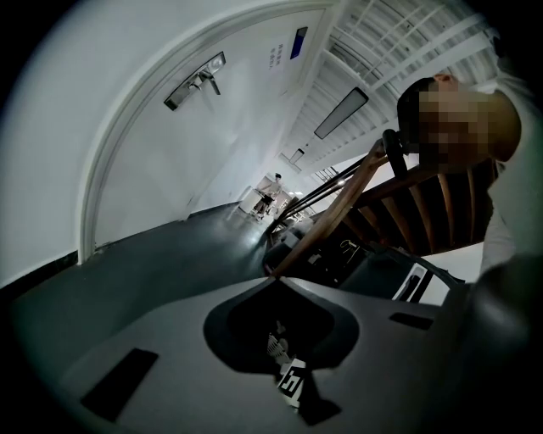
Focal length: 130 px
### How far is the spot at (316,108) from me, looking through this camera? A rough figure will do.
6 ft

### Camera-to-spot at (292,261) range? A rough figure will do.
4 ft

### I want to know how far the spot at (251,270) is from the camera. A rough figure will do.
5 ft

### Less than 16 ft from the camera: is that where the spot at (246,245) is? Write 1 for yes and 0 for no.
1

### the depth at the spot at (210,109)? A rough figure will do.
2 ft

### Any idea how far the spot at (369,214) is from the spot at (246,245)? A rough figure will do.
6 ft

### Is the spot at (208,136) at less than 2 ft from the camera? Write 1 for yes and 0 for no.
0

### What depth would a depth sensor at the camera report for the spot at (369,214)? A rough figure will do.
4 ft

